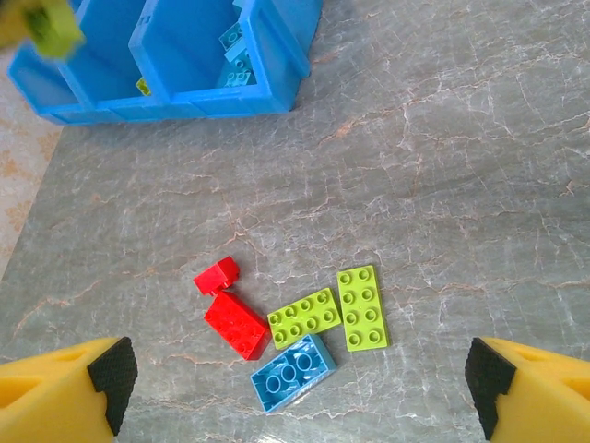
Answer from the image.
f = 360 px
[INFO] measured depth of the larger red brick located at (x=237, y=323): 13 inches
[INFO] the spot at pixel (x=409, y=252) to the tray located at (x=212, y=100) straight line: 10 inches
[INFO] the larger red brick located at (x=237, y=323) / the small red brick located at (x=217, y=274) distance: 2 inches
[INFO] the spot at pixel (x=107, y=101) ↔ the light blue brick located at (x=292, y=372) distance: 17 inches
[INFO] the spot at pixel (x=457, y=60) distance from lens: 13 inches
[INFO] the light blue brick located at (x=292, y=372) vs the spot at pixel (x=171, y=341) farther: the spot at pixel (x=171, y=341)
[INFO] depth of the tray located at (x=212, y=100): 15 inches
